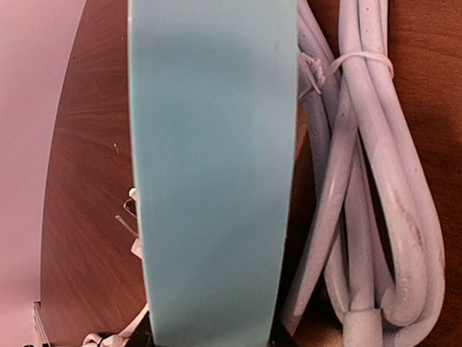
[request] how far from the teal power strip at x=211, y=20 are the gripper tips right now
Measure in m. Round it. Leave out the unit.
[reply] 0.09
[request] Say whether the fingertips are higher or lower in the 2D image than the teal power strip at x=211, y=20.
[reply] lower
